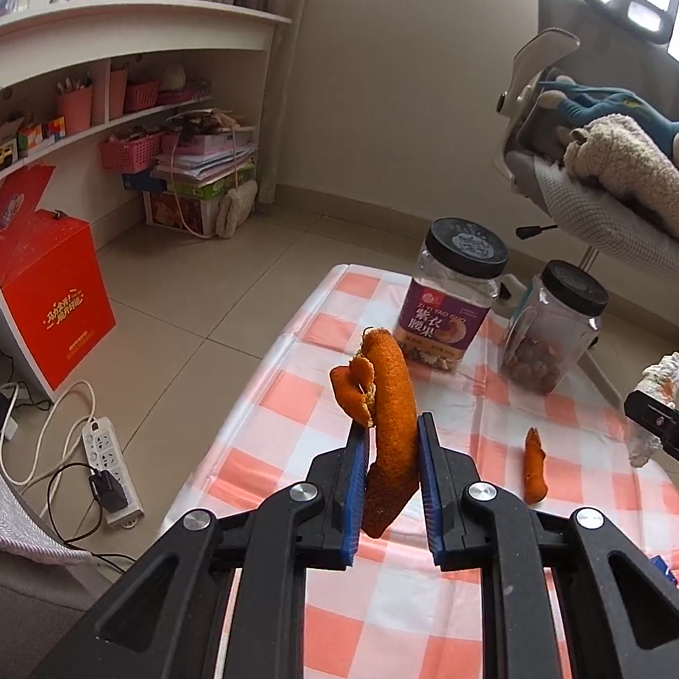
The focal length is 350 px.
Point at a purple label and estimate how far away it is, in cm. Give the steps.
Location: (438, 324)
Edges: (402, 309), (474, 336)
Size in pixels = √((474 - 402)² + (336 - 309)²) = 77 px
Actual size ≈ 9.0 cm
Depth = focal length × actual size / size in pixels = 350 × 9.0 / 77 = 40.9 cm
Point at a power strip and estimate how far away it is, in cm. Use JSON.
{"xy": [101, 441], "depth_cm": 44.9}
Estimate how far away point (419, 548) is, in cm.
27.6
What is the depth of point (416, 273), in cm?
36.9
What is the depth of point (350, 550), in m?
0.064
